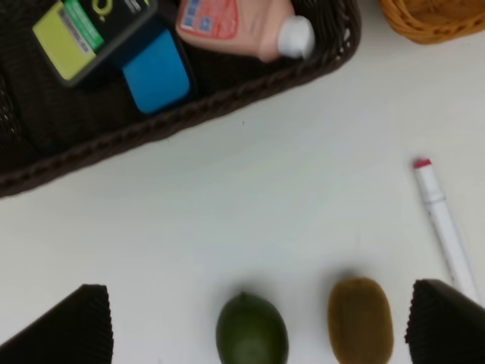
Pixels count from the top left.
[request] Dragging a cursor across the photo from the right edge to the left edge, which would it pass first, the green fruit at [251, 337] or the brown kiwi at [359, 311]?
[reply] the brown kiwi
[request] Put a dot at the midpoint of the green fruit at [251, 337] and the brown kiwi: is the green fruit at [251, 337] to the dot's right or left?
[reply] left
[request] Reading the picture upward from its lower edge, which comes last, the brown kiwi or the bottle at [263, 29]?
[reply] the bottle
